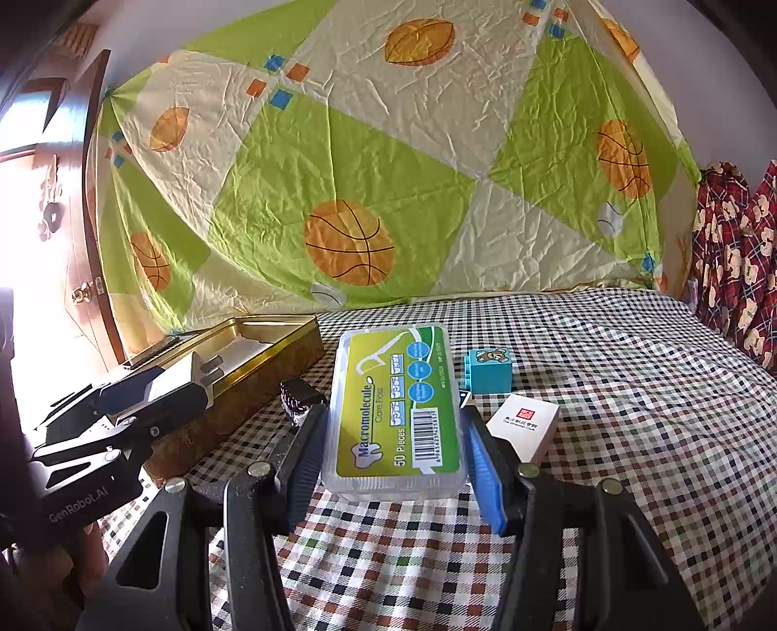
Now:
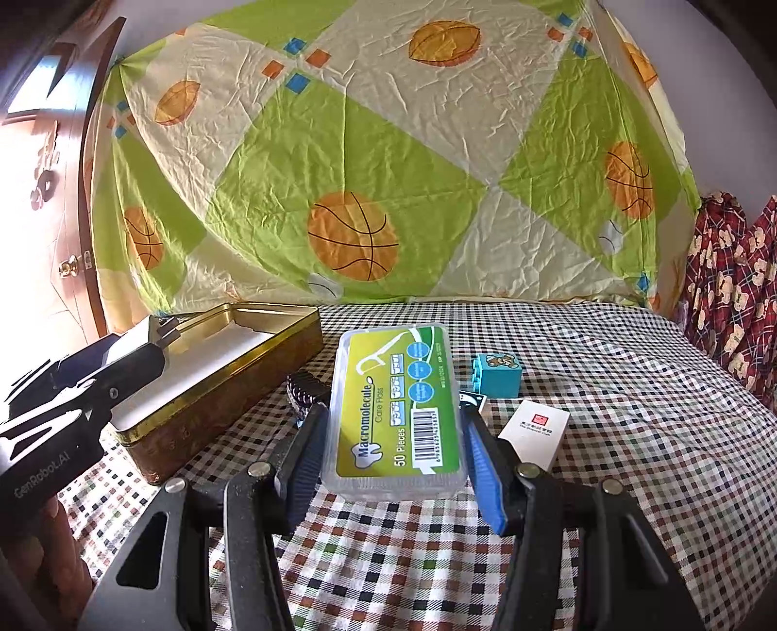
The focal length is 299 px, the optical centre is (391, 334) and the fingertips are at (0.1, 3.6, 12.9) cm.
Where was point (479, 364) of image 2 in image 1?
[469, 360]
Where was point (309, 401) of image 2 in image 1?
[296, 406]
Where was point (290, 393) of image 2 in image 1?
[283, 399]
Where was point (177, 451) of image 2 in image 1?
[182, 456]
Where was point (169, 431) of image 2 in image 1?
[174, 438]
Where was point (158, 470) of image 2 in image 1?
[165, 475]
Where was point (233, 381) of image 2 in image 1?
[233, 390]
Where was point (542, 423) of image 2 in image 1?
[528, 417]
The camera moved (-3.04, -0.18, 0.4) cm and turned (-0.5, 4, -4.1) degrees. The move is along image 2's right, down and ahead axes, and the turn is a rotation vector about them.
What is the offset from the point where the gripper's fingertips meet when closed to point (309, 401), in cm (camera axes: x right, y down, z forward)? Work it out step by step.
Match in image 1: (296, 406)
Lens distortion: too large to triangulate
Depth ≈ 19.8 cm
Right of the camera ≈ -5.7 cm
Down from the camera ≈ 4.7 cm
From the fingertips = (right, down, depth) − fingertips = (-5.7, 4.7, 19.8) − (0.1, 3.6, 12.9) = (-5.8, 1.1, 6.9) cm
Would the fingertips close on that exact spot? no
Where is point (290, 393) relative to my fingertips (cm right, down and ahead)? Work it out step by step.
Match in image 1: (283, 399)
Lens distortion: too large to triangulate
Depth ≈ 22.4 cm
Right of the camera ≈ -8.0 cm
Down from the camera ≈ 4.7 cm
From the fingertips = (right, down, depth) − fingertips = (-8.0, 4.7, 22.4) − (0.1, 3.6, 12.9) = (-8.1, 1.1, 9.5) cm
Would the fingertips close on that exact spot? no
